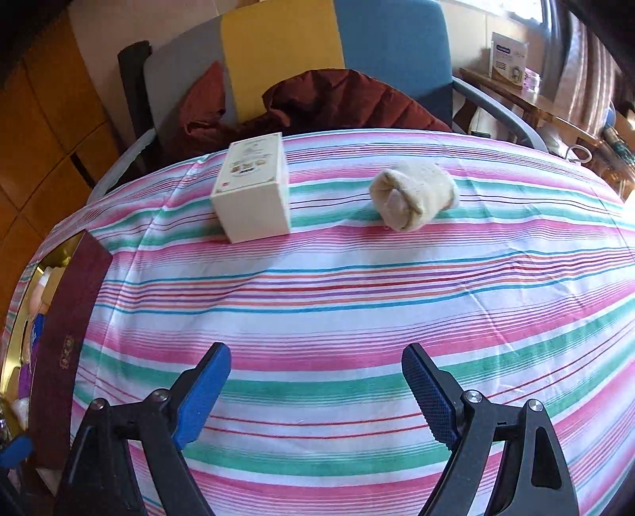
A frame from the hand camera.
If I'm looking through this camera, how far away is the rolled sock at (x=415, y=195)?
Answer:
Approx. 0.149 meters.
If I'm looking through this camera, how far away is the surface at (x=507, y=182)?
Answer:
Approx. 0.205 meters.
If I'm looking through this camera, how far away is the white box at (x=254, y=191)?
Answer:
Approx. 0.157 meters.
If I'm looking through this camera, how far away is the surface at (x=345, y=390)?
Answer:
Approx. 0.125 meters.
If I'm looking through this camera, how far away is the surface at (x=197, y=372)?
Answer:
Approx. 0.084 meters.
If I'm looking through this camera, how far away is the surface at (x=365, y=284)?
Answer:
Approx. 0.161 meters.
